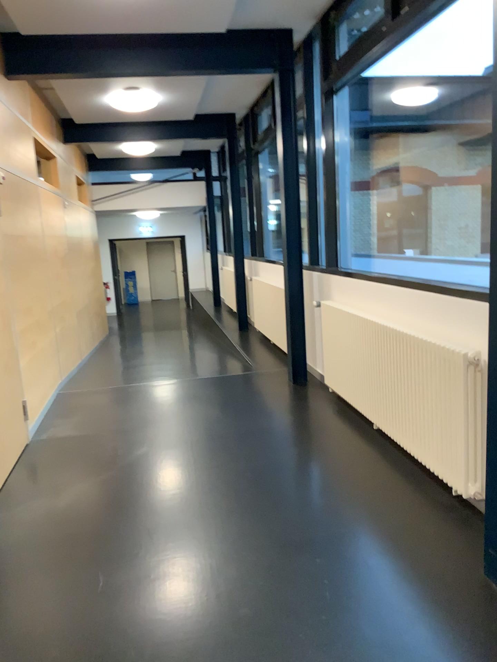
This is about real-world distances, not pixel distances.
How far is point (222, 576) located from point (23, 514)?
1316mm

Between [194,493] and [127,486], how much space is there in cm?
44

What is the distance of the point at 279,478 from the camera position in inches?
128

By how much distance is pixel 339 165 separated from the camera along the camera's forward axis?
482 cm

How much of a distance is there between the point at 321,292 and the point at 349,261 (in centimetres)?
37

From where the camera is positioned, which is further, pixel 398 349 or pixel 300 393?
pixel 300 393

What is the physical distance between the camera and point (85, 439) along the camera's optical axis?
4086 millimetres

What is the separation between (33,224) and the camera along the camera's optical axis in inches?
191

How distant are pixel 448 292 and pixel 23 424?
9.91 feet

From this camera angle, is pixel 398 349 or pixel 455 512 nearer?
pixel 455 512

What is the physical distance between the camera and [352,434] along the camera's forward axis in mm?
3854

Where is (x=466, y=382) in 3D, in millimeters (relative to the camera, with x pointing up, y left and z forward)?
(-274, -1015, 2557)

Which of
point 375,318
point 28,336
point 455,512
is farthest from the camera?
point 28,336

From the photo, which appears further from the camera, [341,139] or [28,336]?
[341,139]

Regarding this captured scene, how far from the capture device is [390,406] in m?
3.47

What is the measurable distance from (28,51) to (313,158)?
2.46 meters

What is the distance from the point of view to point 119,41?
167 inches

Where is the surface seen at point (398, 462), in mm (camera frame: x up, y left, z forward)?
(-845, -917, 3338)

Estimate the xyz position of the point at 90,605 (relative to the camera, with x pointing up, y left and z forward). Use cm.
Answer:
(-114, 63, 222)

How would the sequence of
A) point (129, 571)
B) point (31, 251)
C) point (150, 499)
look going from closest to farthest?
point (129, 571)
point (150, 499)
point (31, 251)

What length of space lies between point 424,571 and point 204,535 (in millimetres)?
1022

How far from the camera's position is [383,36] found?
11.5 feet

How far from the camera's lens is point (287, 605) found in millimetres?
2135
